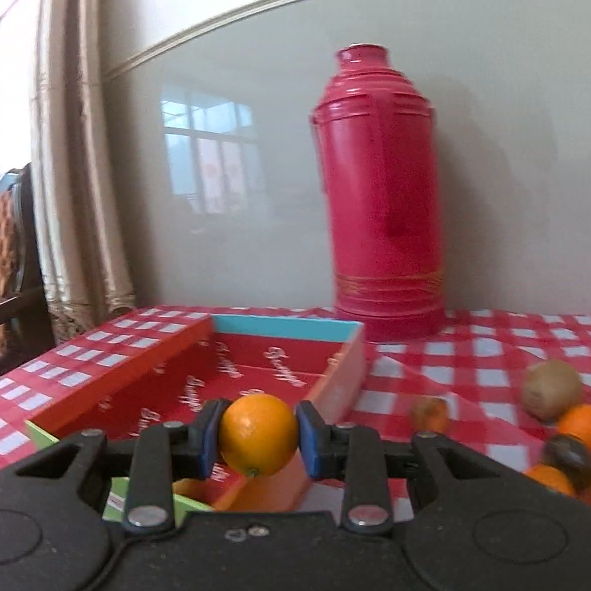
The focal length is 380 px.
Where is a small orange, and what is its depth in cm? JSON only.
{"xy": [259, 429], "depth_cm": 11.5}
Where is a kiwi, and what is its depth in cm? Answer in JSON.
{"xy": [552, 386], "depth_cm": 21.0}
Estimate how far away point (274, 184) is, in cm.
58.8
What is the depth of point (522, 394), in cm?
23.7
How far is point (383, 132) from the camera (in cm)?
31.9
